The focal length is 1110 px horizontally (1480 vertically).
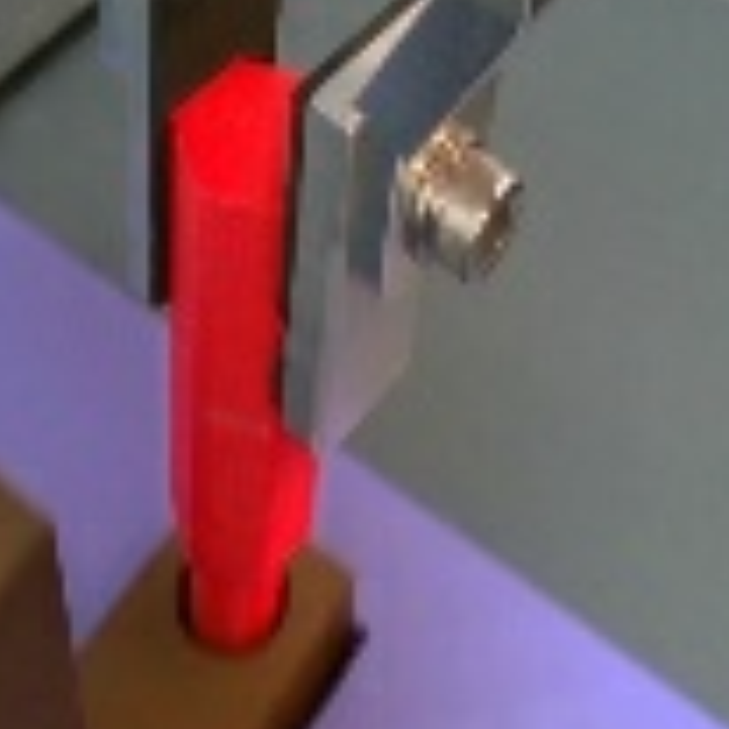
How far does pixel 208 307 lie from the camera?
138 mm

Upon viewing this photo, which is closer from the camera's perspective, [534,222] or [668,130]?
[534,222]

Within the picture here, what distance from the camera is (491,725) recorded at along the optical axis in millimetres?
184

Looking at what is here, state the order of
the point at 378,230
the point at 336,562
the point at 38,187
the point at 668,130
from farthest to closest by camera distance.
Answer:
1. the point at 668,130
2. the point at 38,187
3. the point at 336,562
4. the point at 378,230

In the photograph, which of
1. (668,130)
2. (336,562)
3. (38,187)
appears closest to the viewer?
(336,562)

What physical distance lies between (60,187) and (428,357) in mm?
121

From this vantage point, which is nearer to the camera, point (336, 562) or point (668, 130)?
point (336, 562)

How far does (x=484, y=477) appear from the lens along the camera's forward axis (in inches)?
11.23

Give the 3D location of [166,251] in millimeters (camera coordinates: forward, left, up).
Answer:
(145, 26, 11)

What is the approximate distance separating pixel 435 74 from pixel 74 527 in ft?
0.363

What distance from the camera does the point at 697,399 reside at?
30.4 cm

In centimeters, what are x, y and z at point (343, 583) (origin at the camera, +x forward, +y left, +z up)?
(18.5, 0.4, -2.8)

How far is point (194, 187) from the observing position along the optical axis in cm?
13.1

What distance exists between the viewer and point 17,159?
34.3 cm

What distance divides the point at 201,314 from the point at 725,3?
0.315 meters

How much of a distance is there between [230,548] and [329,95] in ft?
0.193

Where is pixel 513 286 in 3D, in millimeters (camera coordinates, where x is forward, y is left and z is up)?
(324, -40, 16)

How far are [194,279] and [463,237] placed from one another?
0.116 ft

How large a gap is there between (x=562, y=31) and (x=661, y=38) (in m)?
0.032

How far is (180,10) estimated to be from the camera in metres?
0.133

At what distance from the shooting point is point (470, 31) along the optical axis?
115 millimetres

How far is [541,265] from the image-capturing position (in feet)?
1.083

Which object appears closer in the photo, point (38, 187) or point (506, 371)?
point (506, 371)
